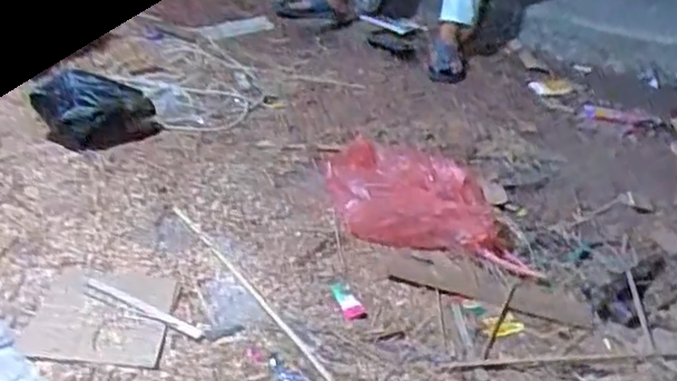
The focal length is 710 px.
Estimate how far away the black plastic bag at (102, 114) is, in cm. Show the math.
Opposite edges: (32, 107), (155, 108)
Real span ~ 25.1 cm
Span in pixels = sqrt((155 - 32)**2 + (108 - 107)**2) = 123 px
Distance = focal length * real span / span in pixels = 710 * 25.1 / 123 = 144.9 cm
